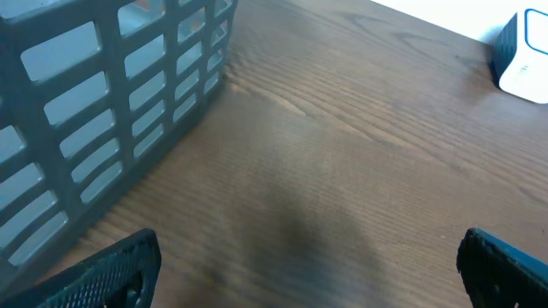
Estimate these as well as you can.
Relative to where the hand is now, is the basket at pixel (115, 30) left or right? Left.
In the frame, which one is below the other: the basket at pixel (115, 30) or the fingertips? The fingertips.
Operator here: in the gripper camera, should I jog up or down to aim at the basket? Up.
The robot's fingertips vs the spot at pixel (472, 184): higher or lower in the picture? Lower.
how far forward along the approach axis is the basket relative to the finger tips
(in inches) 2.1 in.
